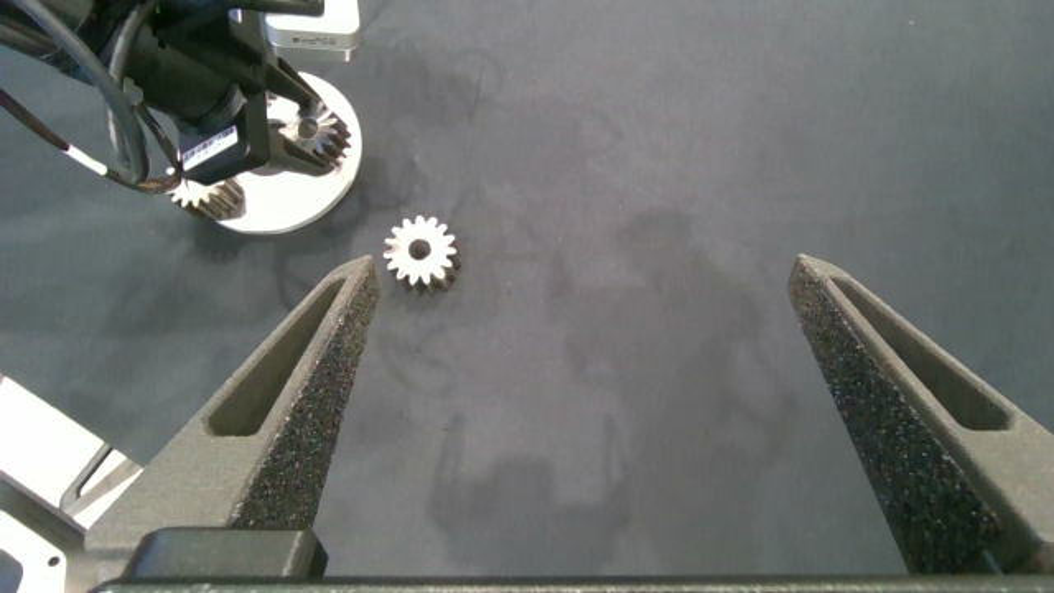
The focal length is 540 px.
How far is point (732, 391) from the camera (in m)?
0.377
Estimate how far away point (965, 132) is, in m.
0.435
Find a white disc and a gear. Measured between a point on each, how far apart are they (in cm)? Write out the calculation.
White disc: pixel (290, 198), depth ~ 39.6 cm
Gear: pixel (422, 247), depth ~ 38.7 cm
Offset across the image ~ 10.7 cm
Depth offset = 39.6 - 38.7 = 0.9 cm
Total distance = sqrt(offset across the image**2 + depth offset**2) = sqrt(10.7**2 + 0.9**2) = 10.7 cm
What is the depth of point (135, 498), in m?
0.068
